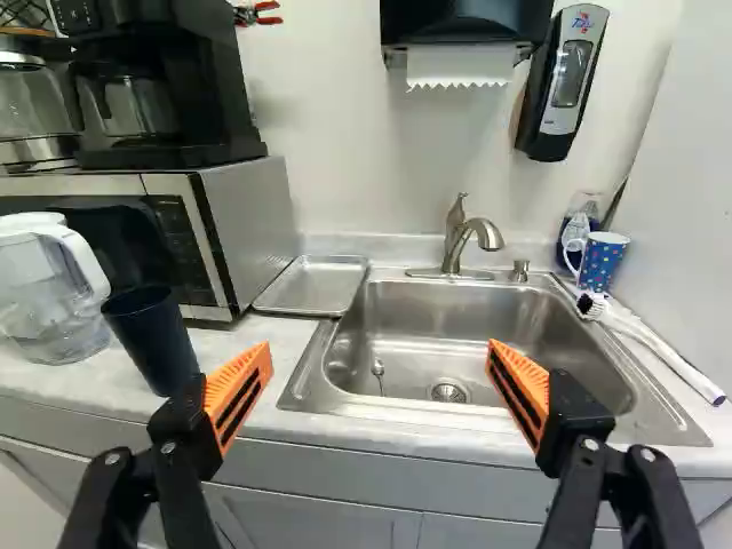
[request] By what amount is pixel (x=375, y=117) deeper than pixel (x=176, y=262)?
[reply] By about 19.4 cm.
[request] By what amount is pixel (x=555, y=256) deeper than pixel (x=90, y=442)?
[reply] By about 32.9 cm.
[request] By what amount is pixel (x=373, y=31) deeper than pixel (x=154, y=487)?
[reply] By about 48.4 cm.
